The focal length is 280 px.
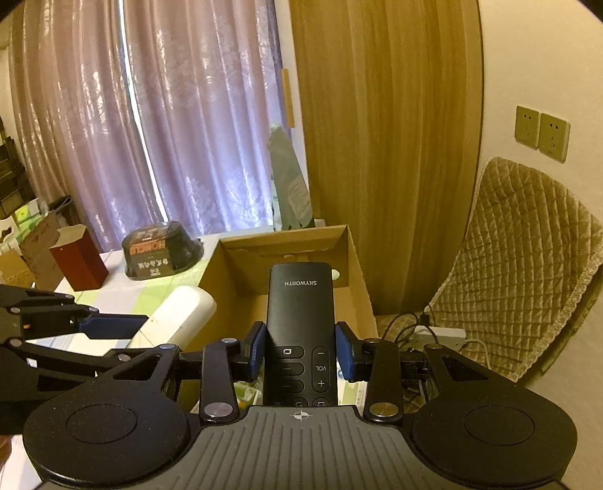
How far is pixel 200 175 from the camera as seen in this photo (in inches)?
57.44

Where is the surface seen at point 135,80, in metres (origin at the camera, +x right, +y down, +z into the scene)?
(-0.870, -0.945, 1.055)

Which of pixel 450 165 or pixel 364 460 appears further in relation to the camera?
pixel 450 165

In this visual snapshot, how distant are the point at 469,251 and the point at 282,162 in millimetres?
556

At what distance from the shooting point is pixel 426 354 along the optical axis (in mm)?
84

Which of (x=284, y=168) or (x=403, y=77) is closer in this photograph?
(x=284, y=168)

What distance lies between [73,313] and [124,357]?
0.205 feet

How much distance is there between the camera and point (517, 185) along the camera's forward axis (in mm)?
472

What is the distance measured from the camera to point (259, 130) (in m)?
1.326

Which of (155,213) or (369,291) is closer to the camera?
(369,291)

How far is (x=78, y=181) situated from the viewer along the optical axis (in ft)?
4.261

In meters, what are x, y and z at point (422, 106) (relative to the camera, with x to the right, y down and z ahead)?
(0.297, -0.381, 0.573)

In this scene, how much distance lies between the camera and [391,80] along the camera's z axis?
1.757 ft

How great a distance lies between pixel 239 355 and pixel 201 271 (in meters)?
0.534

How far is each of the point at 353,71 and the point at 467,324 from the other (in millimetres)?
721

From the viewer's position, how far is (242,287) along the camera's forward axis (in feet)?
1.646

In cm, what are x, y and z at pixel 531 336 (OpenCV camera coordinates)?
(47.4, 15.6, 42.0)

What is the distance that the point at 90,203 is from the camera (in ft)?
4.577

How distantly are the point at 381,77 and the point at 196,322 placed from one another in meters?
0.638

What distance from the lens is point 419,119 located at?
1.949 feet

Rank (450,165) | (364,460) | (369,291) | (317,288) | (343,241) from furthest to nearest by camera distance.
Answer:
(369,291) > (450,165) > (343,241) > (317,288) > (364,460)

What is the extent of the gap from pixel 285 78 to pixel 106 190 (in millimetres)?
1260

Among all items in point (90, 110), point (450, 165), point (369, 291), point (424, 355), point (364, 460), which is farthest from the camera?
point (90, 110)
